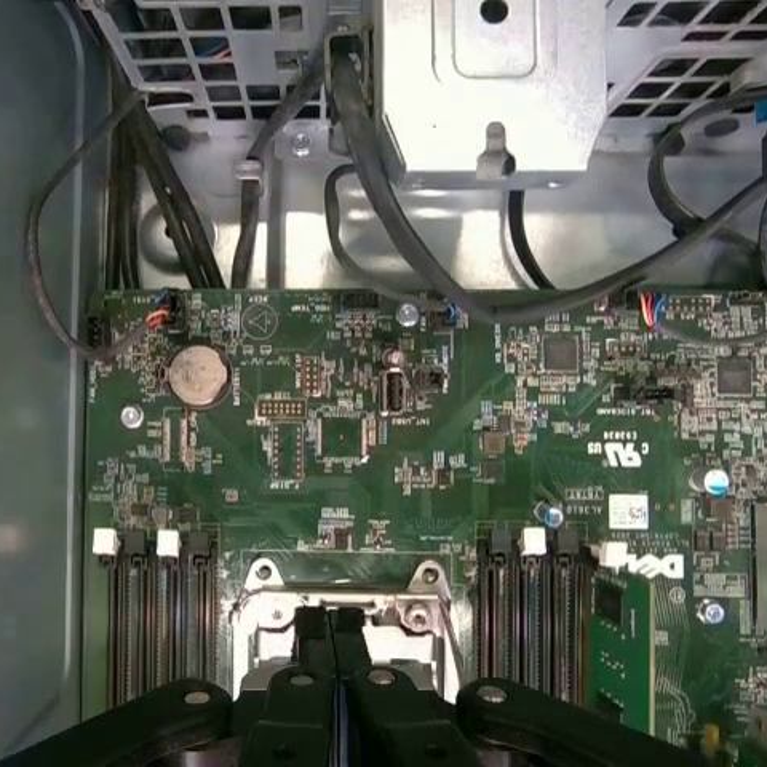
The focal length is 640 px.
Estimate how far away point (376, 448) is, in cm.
21.5
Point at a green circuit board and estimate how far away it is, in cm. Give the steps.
Location: (352, 438)
Edges: (85, 505), (753, 537)
Span in the image = sqrt((753 - 85)**2 + (537 - 505)**2) = 669 px
Actual span ~ 22.6 cm
Distance from the camera = focal length * actual span / span in the image = 640 * 22.6 / 669 = 21.6 cm
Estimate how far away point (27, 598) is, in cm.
18.3
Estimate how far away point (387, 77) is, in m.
0.137
